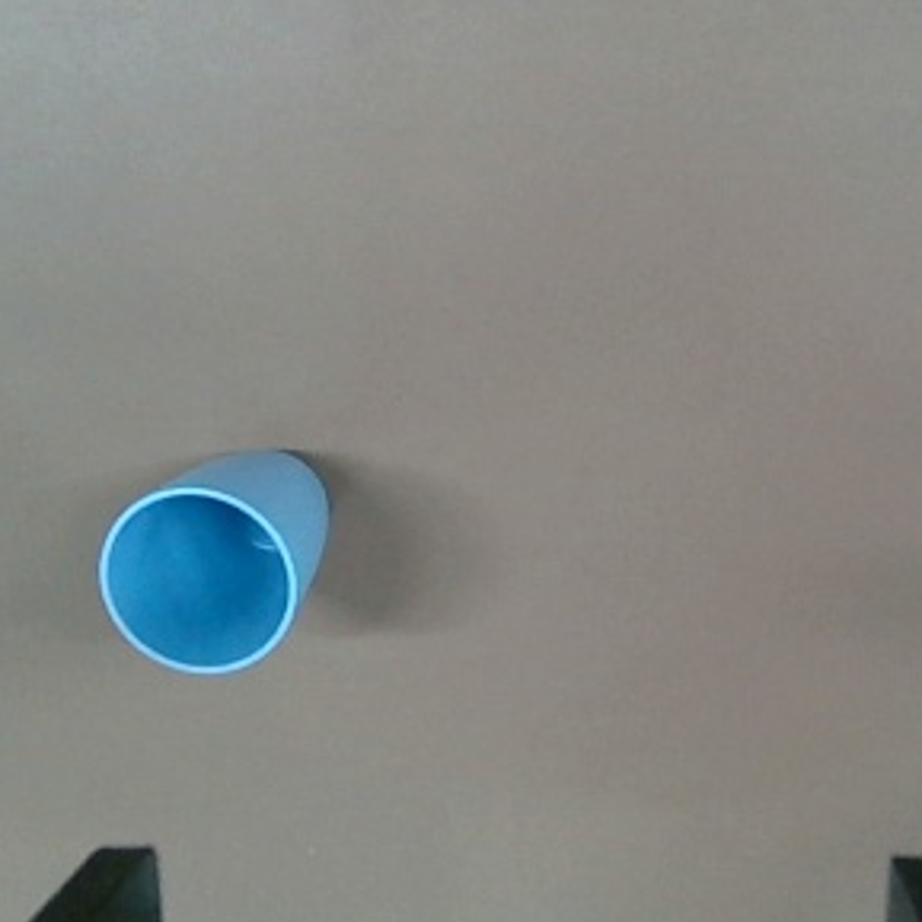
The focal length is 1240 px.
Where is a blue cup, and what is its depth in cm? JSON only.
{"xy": [208, 566], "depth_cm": 55.4}
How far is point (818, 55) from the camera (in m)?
0.53
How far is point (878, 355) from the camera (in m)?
0.57
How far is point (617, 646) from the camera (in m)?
0.60
